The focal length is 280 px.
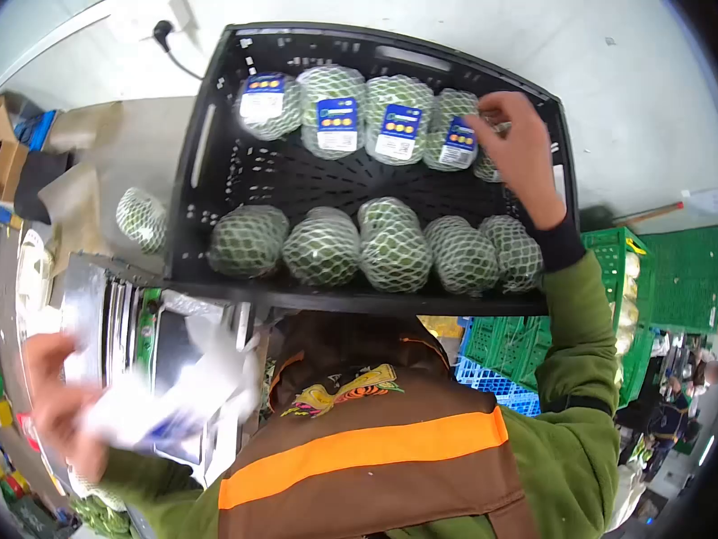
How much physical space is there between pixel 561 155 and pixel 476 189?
0.713ft

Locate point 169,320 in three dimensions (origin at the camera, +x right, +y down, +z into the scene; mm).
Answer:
(-389, 110, 464)

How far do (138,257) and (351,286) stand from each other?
0.56 metres

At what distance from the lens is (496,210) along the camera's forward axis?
560 mm

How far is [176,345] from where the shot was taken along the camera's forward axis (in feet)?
1.51

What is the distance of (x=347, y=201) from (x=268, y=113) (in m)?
0.23

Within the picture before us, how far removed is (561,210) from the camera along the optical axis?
239 millimetres

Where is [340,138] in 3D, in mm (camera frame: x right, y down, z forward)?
(-27, -210, 408)

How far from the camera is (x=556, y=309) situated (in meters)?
0.27

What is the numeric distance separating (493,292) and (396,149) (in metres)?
0.29

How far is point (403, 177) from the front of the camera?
1.747ft

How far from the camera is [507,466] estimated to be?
0.14m

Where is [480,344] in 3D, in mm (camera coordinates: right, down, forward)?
(599, 369, 1221)

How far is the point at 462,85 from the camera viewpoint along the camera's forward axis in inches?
15.20

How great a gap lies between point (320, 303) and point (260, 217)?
0.17m

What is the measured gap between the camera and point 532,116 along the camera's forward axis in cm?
22.3

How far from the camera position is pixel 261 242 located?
34.3cm
